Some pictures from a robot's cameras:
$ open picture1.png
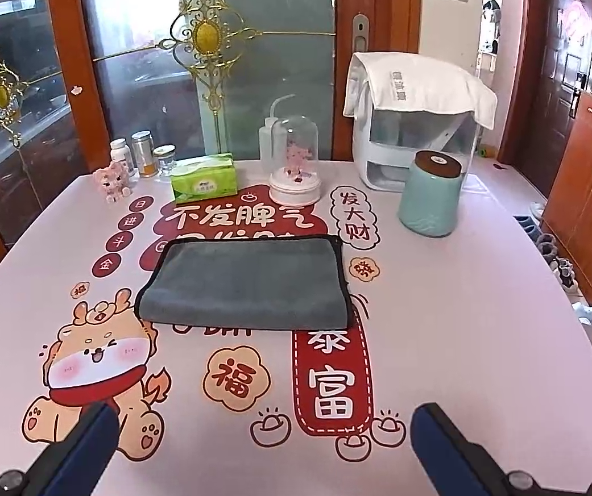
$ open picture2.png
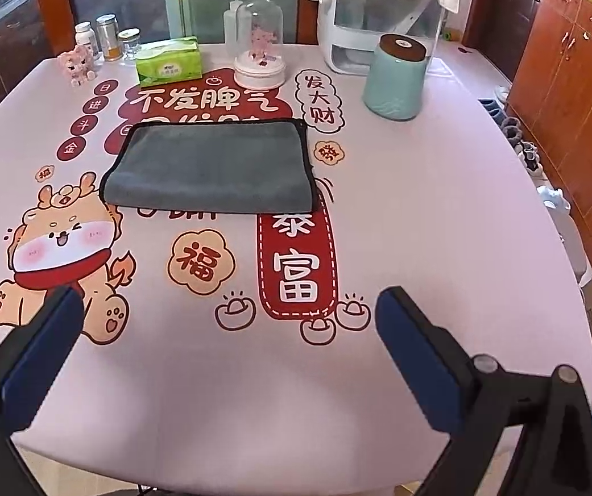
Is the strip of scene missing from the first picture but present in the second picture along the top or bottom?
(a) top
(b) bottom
b
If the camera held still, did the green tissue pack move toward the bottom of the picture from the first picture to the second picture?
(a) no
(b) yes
a
